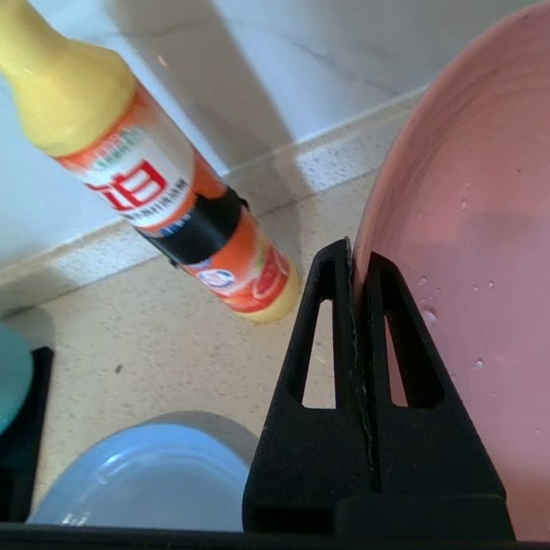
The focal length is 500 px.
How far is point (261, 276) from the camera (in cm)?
33.0
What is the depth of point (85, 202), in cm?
40.5
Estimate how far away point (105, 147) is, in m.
0.224
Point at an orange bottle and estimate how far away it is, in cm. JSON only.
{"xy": [95, 121], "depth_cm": 21.6}
